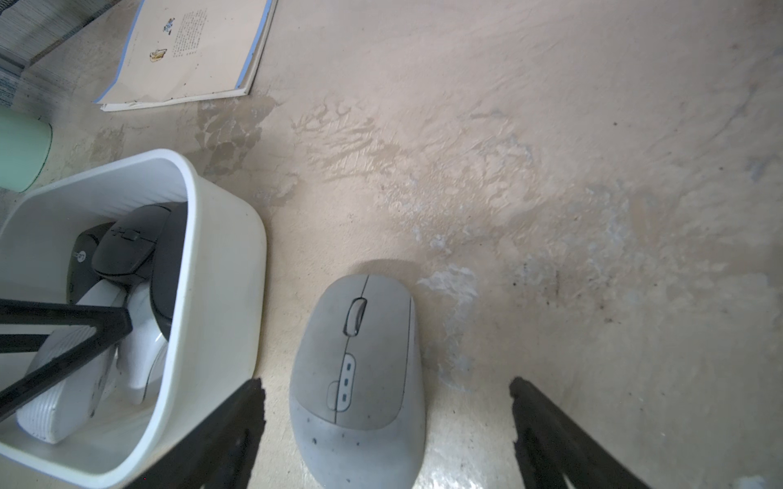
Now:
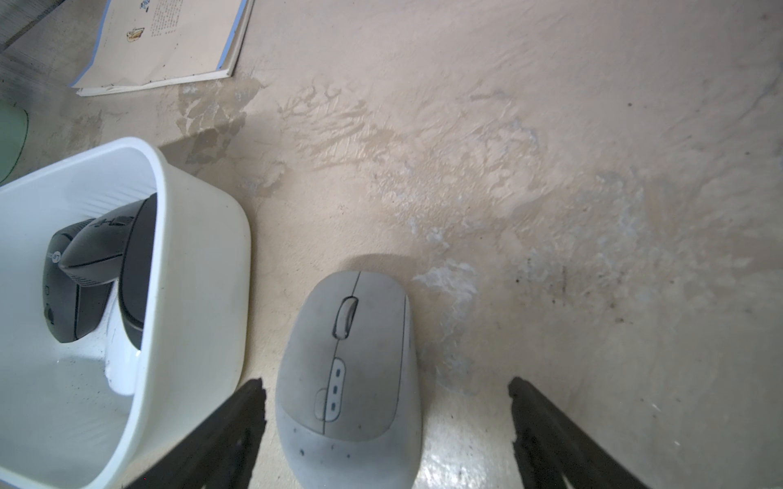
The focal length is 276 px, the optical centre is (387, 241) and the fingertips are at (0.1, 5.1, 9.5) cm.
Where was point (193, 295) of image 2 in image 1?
[215, 297]
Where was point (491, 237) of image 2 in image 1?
[490, 244]
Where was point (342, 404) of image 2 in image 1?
[352, 396]
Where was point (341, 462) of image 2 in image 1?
[351, 450]
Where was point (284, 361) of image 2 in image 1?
[298, 357]
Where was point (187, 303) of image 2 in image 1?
[210, 304]
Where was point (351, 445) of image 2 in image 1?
[361, 433]
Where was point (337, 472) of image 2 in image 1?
[347, 459]
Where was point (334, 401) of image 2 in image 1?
[345, 393]
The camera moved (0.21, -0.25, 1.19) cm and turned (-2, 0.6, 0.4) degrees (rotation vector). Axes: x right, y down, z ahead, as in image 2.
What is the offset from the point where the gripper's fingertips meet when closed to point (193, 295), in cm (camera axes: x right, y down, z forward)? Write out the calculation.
Match in image 1: (215, 297)
Lens distortion: small
Without the rotation = (215, 297) rotated by (2, -0.6, -0.4) degrees = (212, 289)
Parallax in x = 212 - 193 = 19 px
Pixels from centre = 212 - 387 = -175 px
Depth = (focal length * move right - pixels from centre * move ahead) / parallax = (276 * 0.21 - (-175) * 1.19) / 19 = (57.96 - (-208.25)) / 19 = 266.21 / 19 = 14.0 cm
Right of the camera: about -9.9 cm
Down from the camera: about 2.5 cm
From the fingertips = (right, down, depth) - fingertips = (-9.9, 2.5, 14.0) - (0.1, 5.1, 9.5) = (-10.0, -2.6, 4.5) cm
Would closing now pinch that exact spot? no
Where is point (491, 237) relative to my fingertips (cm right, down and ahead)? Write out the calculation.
Match in image 1: (490, 244)
Lens distortion: small
Without the rotation = (490, 244) rotated by (2, -0.6, -0.4) degrees = (487, 234)
Parallax in x = 487 - 491 = -4 px, too small to triangulate
Depth: about 14.0 cm
Right of the camera = (x - centre x) * depth / focal length = (491 - 387) * 14.0 / 276 = 5.3 cm
Down from the camera = (y - centre y) * depth / focal length = (237 - 241) * 14.0 / 276 = -0.2 cm
From the fingertips = (right, down, depth) - fingertips = (5.3, -0.2, 14.0) - (0.1, 5.1, 9.5) = (5.2, -5.3, 4.5) cm
Would closing now pinch that exact spot? no
